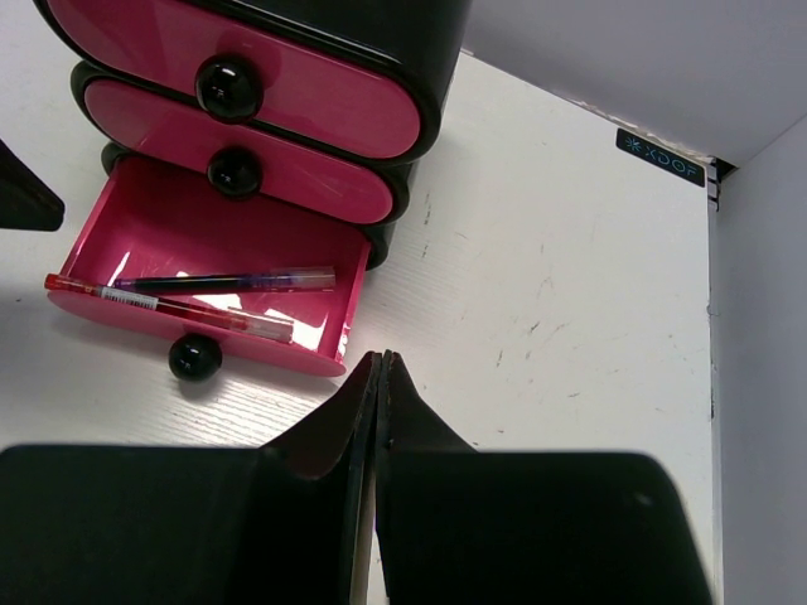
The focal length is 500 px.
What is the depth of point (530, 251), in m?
0.432
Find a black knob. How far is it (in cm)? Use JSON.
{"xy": [228, 82], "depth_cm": 21.9}
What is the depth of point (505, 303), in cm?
40.0
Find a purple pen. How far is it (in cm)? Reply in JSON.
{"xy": [318, 277], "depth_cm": 34.6}
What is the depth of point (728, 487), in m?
0.385
